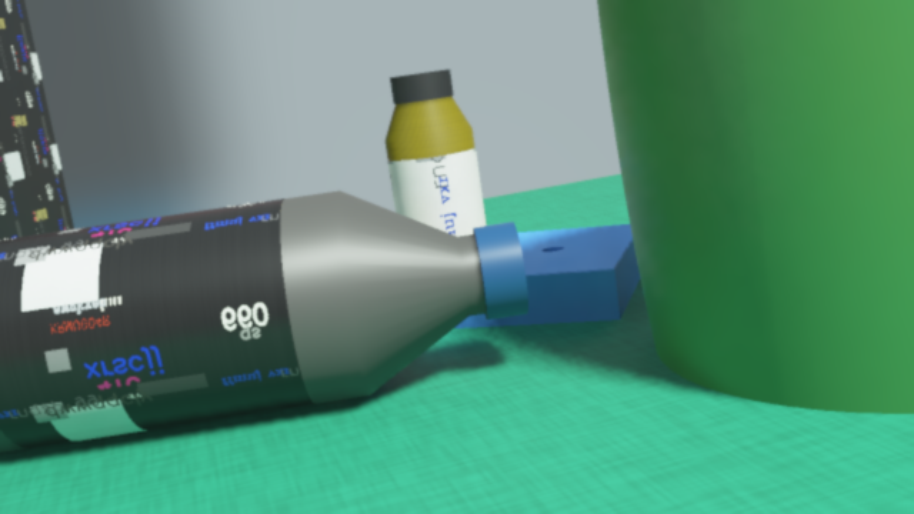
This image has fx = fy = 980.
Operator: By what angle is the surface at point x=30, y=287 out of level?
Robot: 49 deg
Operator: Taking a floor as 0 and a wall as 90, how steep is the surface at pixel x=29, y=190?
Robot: 90 deg
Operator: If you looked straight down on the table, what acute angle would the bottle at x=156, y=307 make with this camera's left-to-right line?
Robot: 4 deg
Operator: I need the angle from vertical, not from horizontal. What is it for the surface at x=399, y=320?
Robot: 10 deg
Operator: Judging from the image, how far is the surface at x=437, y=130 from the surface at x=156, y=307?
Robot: 21.4 cm
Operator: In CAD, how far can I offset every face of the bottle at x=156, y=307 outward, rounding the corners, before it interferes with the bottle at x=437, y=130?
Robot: 12.9 cm
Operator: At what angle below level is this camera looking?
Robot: 11 deg
